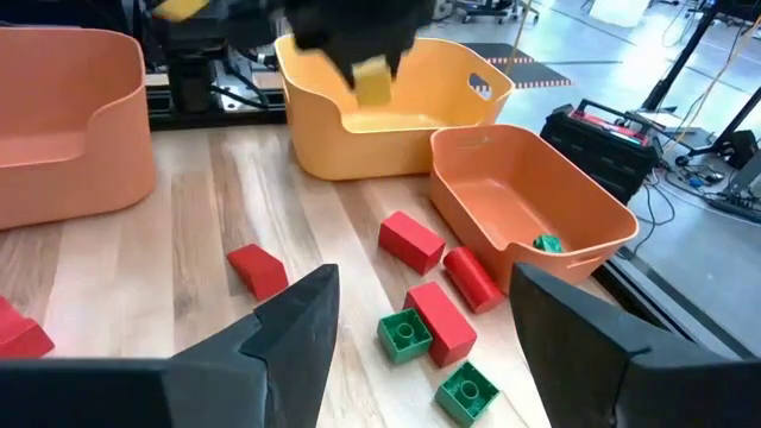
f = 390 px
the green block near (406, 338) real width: 3.7 cm
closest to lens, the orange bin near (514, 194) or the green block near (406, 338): The green block
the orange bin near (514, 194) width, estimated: 20.9 cm
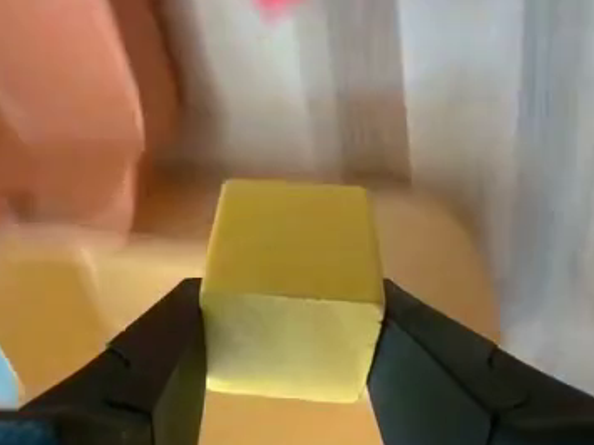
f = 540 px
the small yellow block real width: 2.8 cm
